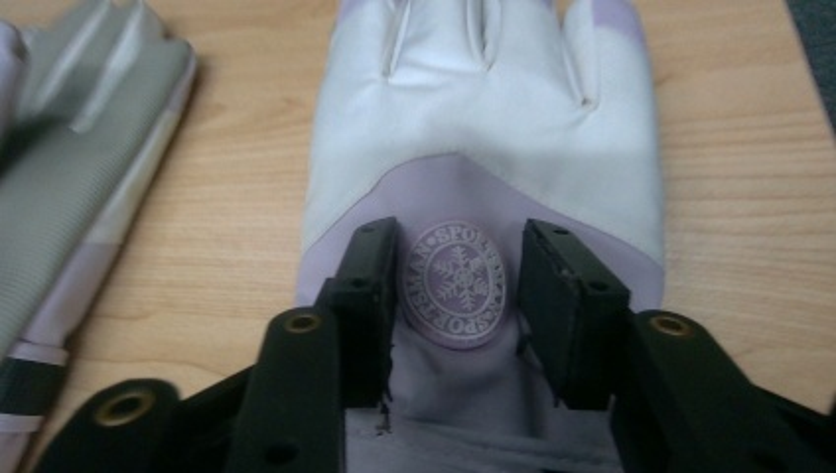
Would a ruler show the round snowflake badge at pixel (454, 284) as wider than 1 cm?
Yes
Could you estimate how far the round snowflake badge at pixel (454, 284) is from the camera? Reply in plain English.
The z-distance from the camera to the round snowflake badge at pixel (454, 284) is 9.6 cm.
